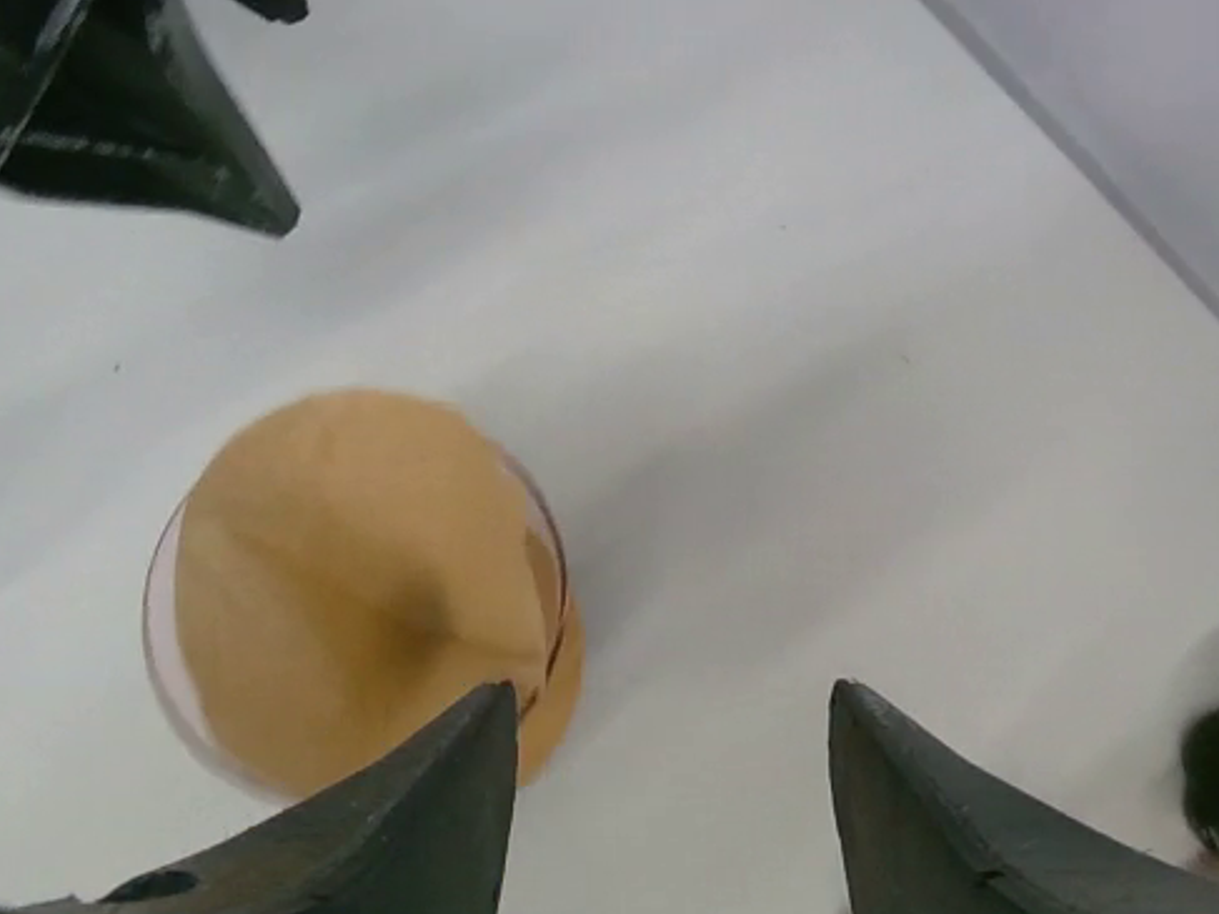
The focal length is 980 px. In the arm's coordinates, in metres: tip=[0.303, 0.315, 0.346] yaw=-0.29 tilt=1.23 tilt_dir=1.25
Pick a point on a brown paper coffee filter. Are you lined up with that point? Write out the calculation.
Brown paper coffee filter: pixel (369, 579)
Going straight down, the gripper lands at: (622, 860)
Error right in the picture ≈ -0.086 m
Error up in the picture ≈ 0.076 m
Picture right, in the arm's axes = (cos(yaw), sin(yaw)) = (cos(-0.29), sin(-0.29)) = (0.958, -0.286)
Picture up, in the arm's axes = (-sin(yaw), cos(yaw)) = (0.286, 0.958)
Move = error right * picture right + error up * picture up = -0.086 * (0.958, -0.286) + 0.076 * (0.286, 0.958) = (-0.061, 0.097) m
Target = tip + move = (0.303, 0.315) + (-0.061, 0.097) = (0.242, 0.412) m
Length of the move = sqrt((-0.061)^2 + 0.097^2) = 0.115 m
Lined up (within 0.02 m)? 0.115 >= 0.02, so no
